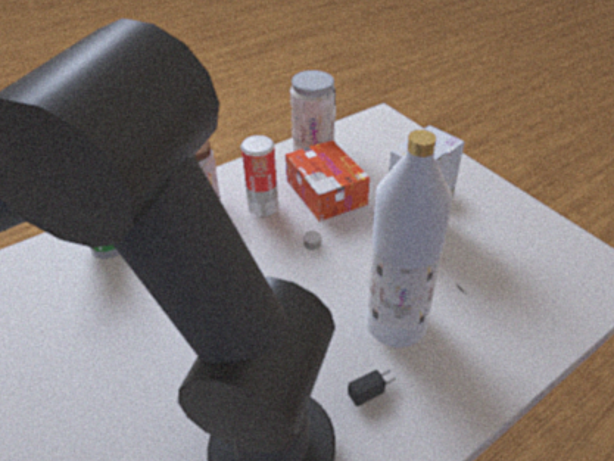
Any idea how far the bottle near (407, 243) is from the can near (259, 176)?
(A) 35 cm
(B) 72 cm
(C) 147 cm
(D) 303 cm
Answer: (A)
does the can near (259, 176) exceed 200 cm in distance from the camera
(A) Yes
(B) No
Answer: (B)
What's the distance to the point at (53, 280) from the camera position?
(A) 291 cm
(B) 86 cm
(C) 159 cm
Answer: (B)
what depth is the plug near (368, 386) at
(A) 47 cm
(B) 68 cm
Answer: (B)
What's the camera depth reading for the bottle near (407, 243)?
(A) 123 cm
(B) 244 cm
(C) 483 cm
(D) 62 cm
Answer: (D)
